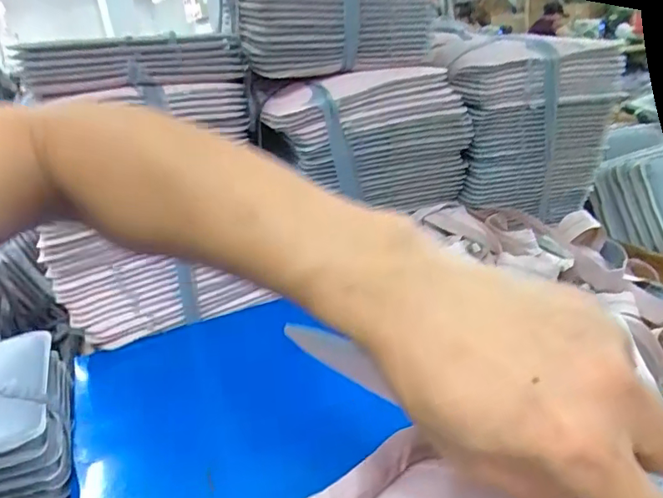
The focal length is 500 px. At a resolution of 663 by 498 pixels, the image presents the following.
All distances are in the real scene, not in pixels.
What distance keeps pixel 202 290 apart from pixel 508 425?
60.4 centimetres

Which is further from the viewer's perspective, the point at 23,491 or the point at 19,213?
the point at 23,491

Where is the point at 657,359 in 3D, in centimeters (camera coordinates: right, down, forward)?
(45.4, 15.4, 70.2)

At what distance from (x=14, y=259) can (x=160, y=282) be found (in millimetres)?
388

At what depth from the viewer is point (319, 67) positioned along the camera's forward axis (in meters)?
0.78

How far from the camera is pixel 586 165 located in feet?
3.17

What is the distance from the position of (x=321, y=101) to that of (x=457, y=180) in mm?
305

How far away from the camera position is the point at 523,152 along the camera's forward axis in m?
0.89

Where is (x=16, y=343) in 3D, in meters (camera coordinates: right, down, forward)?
(-0.375, 0.113, 0.600)

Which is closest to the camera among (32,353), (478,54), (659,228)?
(32,353)

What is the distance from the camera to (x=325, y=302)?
21.2 centimetres

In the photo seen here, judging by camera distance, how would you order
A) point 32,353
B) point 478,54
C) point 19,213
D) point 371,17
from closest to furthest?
point 19,213
point 32,353
point 371,17
point 478,54

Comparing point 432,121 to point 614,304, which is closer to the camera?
point 614,304

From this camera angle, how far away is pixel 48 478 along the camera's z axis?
466 mm

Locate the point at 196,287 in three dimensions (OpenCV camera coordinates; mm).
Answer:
(-193, 54, 721)

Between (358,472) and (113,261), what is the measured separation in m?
0.45

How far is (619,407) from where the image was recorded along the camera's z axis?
0.556 ft

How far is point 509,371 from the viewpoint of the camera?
182 millimetres

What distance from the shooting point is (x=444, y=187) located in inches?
34.65

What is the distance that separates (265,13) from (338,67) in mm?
171

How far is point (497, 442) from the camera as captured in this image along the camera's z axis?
0.18m

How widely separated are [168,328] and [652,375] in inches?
26.73

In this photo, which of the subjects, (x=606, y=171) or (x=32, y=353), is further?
(x=606, y=171)
